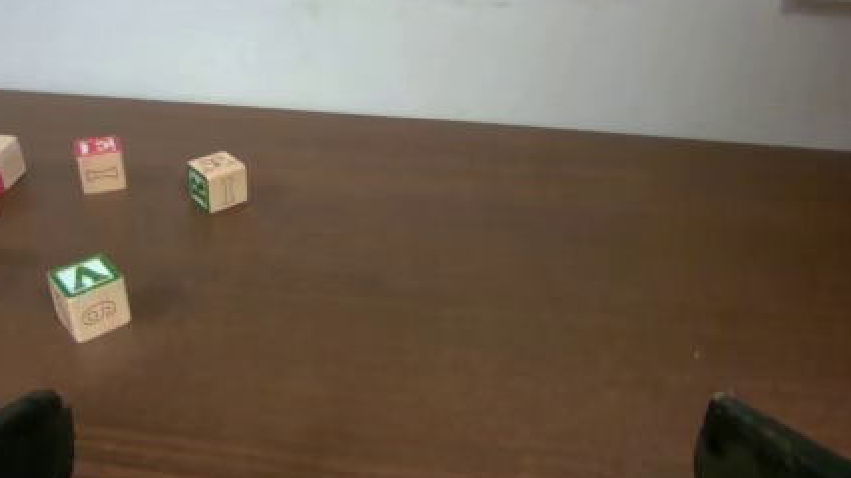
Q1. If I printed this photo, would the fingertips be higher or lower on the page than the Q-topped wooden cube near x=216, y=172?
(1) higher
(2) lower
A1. (2) lower

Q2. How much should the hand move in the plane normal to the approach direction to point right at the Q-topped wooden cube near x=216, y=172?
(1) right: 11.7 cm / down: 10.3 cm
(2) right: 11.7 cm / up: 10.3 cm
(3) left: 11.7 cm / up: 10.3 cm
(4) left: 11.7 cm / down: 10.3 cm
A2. (4) left: 11.7 cm / down: 10.3 cm

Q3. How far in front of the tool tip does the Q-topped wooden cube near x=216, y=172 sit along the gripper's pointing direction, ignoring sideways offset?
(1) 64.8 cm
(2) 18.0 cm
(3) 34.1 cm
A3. (3) 34.1 cm

